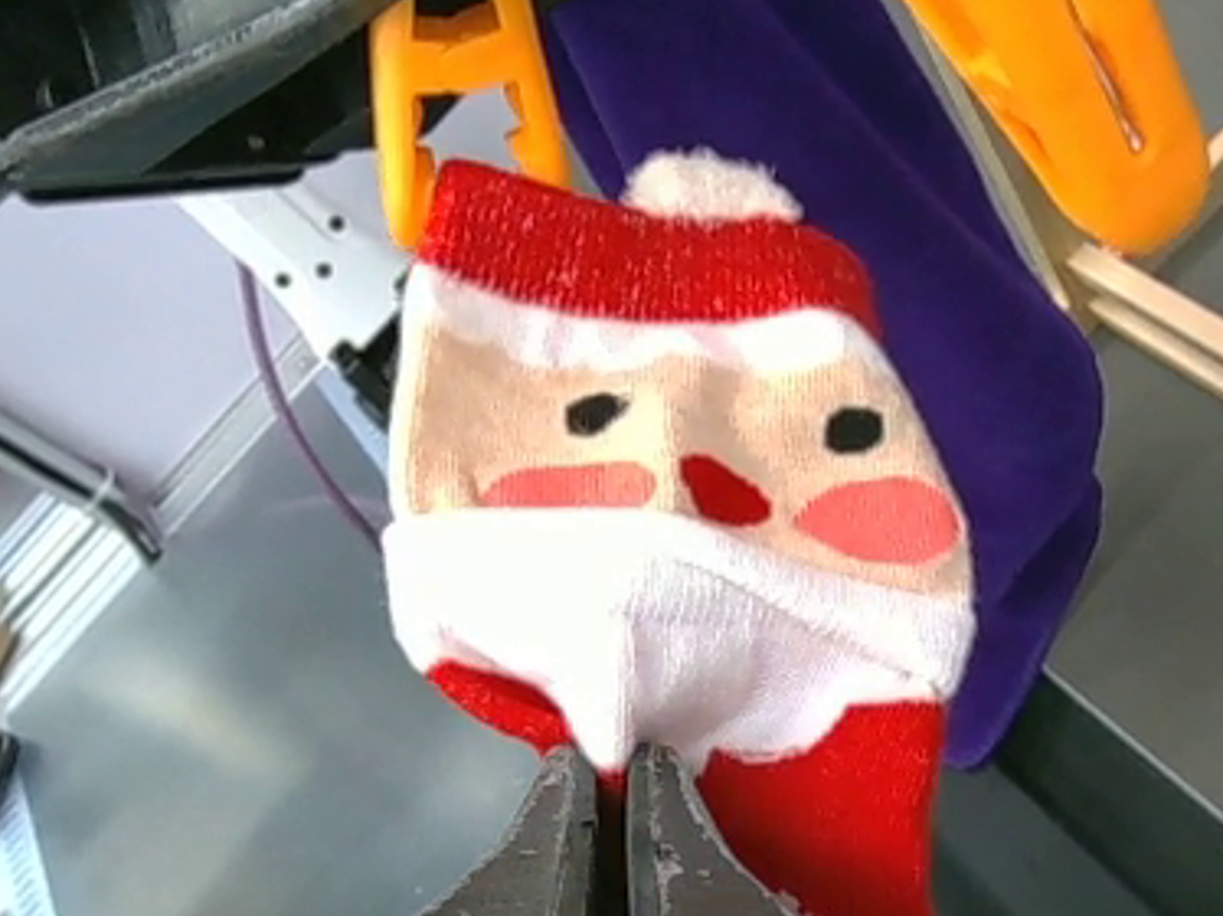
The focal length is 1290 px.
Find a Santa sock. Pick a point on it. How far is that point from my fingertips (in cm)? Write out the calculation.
Where the fingertips would meet: at (618, 764), depth ≈ 14.9 cm
Santa sock: at (675, 531), depth ≈ 14.0 cm
Ahead = object depth − fingertip depth = 14.0 − 14.9 = -0.9 cm
Right of the fingertips ≈ 0.6 cm
Down from the fingertips ≈ -2.7 cm
Total distance = √(ahead² + right² + down²) = √((-0.9)² + 0.6² + (-2.7)²) = 2.9 cm
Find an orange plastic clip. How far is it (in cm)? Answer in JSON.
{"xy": [488, 47], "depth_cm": 16.1}
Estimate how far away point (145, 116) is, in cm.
17.1
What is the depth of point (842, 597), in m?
0.15
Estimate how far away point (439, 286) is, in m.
0.16
